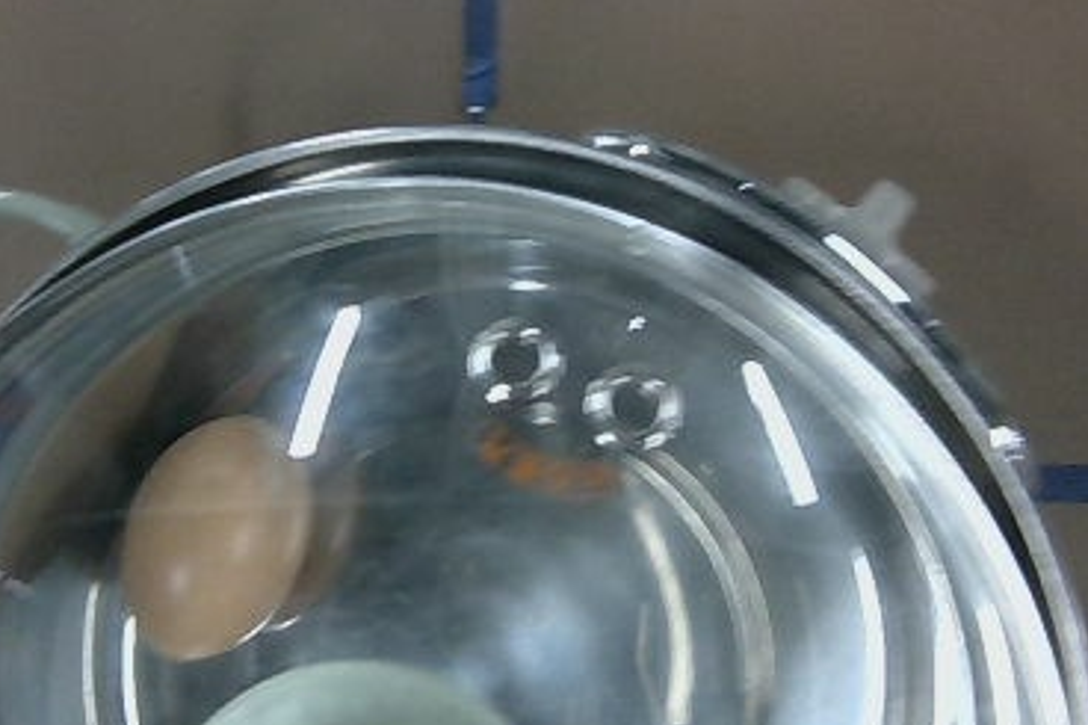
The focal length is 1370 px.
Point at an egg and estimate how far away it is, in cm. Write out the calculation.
Pixel: (217, 537)
Opposite edges: (136, 618), (291, 463)
Span in the image = sqrt((291 - 136)^2 + (618 - 463)^2) = 219 px
Physical span: about 5.0 cm
Depth = focal length * physical span / span in the image = 1370 * 5.0 / 219 = 31.3 cm
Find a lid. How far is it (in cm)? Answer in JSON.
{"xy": [486, 522], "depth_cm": 33.8}
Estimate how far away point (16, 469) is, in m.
0.28
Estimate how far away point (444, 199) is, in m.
0.26
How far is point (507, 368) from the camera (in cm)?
32.2
